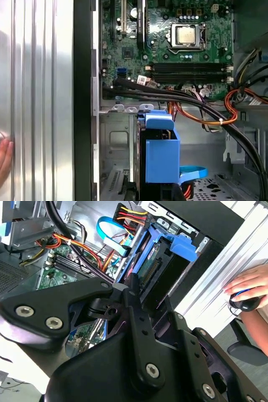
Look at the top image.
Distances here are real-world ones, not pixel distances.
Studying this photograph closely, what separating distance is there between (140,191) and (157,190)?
0.034ft

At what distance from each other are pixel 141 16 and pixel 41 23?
8.33 inches

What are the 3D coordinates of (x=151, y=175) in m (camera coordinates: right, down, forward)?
(0.010, 0.044, 0.121)

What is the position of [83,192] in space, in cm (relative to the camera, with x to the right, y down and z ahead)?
(-5.6, 10.2, 23.1)

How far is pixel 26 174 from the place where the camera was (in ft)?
1.338

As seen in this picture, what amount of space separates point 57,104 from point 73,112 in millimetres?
193

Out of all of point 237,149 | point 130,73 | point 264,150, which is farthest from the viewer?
point 130,73

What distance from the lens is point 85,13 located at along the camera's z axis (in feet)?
0.787

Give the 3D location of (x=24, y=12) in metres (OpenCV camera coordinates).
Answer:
(-0.212, -0.170, 0.419)

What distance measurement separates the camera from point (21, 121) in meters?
0.411

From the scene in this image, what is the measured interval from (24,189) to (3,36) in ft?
0.987

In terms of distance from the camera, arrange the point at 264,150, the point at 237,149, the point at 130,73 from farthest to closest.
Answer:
the point at 130,73
the point at 237,149
the point at 264,150

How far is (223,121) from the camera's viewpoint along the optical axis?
303 millimetres

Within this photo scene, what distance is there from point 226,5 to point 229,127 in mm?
238

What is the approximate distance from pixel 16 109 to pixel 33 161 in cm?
10.5

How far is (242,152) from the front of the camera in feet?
1.119

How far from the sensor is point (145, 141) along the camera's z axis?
0.128 m

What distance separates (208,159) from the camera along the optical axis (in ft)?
1.307

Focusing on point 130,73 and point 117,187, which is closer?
point 117,187

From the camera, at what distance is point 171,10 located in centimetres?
39.5

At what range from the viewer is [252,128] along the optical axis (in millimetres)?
320

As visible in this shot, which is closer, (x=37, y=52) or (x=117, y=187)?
(x=117, y=187)

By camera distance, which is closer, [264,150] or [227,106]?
[264,150]
